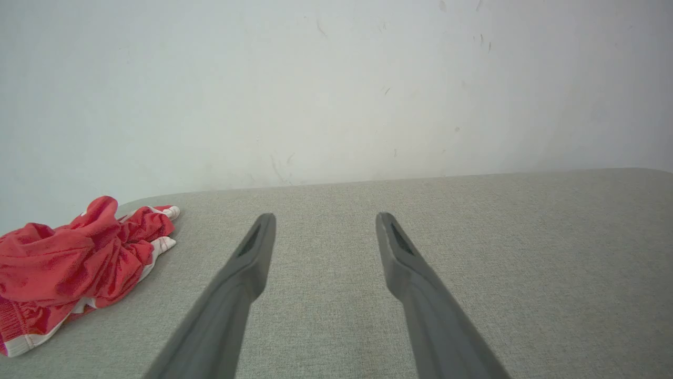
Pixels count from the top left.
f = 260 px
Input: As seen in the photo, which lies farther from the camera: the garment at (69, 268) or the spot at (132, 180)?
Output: spot at (132, 180)
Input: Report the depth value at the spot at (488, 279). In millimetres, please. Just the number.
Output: 248
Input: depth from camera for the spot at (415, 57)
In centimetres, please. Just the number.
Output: 44.8
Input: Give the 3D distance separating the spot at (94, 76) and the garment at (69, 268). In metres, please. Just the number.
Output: 0.407
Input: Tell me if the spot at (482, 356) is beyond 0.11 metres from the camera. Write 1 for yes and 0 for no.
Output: 0
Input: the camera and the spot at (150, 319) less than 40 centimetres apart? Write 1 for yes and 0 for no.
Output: 1
